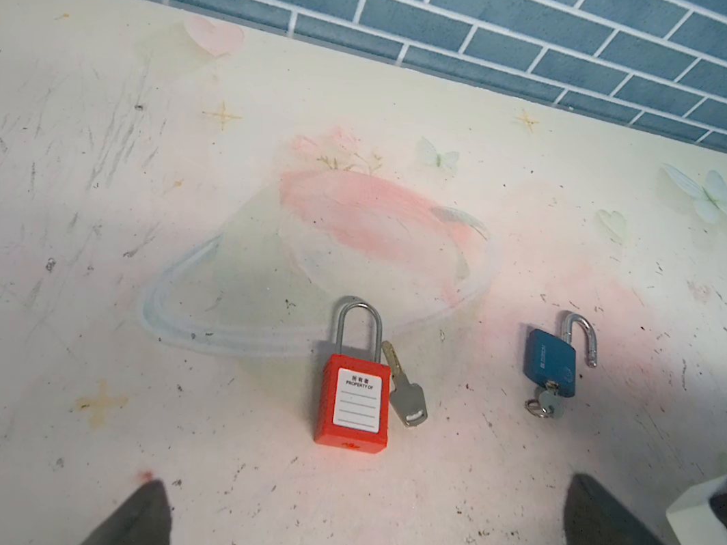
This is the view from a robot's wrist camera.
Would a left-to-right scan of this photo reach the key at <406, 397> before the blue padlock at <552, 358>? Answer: Yes.
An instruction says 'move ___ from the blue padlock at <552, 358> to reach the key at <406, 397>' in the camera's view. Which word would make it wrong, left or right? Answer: Right.
